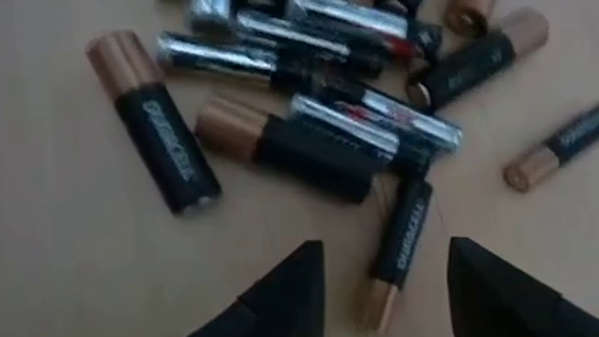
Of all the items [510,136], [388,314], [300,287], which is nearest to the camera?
[300,287]

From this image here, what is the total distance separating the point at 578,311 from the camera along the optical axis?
2.58 inches

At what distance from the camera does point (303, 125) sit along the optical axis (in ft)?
0.426

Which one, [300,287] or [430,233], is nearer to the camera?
[300,287]

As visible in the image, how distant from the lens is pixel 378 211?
0.436 feet

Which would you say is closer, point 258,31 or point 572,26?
point 258,31

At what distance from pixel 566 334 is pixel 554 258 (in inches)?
3.52

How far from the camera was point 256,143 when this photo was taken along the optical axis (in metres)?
0.125

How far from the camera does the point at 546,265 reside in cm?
13.7

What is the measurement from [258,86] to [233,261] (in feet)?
0.163

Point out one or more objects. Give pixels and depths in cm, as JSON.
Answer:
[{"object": "batteries", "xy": [298, 58], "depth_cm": 13.5}]

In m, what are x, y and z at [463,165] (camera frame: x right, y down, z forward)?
(0.050, -0.001, 0.140)

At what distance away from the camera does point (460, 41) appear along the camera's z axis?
150 mm

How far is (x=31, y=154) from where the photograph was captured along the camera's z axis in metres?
0.124

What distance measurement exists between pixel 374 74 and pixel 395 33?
0.043 feet

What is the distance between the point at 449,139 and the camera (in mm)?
135

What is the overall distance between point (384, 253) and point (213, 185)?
0.048m

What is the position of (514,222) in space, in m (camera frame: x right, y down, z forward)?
(0.065, 0.016, 0.138)
